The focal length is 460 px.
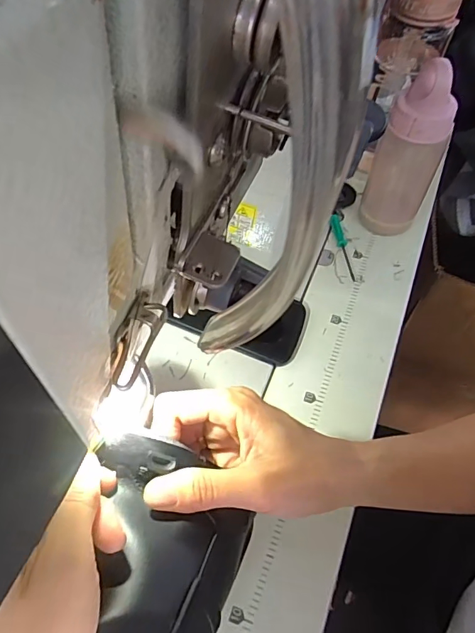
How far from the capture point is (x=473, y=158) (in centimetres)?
74.5

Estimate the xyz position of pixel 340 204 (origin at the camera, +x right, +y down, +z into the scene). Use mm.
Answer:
(134, -147, 598)

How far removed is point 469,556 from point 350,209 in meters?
0.431

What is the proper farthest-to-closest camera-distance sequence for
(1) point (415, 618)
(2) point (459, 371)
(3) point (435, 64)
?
1. (2) point (459, 371)
2. (1) point (415, 618)
3. (3) point (435, 64)

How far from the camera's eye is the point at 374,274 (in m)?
0.544

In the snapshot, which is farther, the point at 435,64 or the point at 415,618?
the point at 415,618

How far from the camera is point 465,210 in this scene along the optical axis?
767 millimetres

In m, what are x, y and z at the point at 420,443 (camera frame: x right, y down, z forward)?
(0.128, 0.089, 0.321)

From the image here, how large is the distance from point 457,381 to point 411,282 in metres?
0.408

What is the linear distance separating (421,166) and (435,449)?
1.134 feet

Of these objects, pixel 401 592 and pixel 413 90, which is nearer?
pixel 413 90

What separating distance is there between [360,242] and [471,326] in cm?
29.5

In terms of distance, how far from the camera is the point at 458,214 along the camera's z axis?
2.561ft

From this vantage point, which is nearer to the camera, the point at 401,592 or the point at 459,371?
the point at 401,592

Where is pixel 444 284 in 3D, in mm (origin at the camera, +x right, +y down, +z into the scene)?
(310, -49, 687)

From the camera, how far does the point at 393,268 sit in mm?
542

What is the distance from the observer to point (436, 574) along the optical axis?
51.0 centimetres

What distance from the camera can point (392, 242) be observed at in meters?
0.559

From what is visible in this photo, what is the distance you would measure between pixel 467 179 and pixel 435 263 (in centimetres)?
17.9

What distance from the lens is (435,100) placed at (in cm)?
43.1

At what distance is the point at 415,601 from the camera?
0.494 meters

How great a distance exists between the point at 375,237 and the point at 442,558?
0.382 meters

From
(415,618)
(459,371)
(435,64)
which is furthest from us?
(459,371)
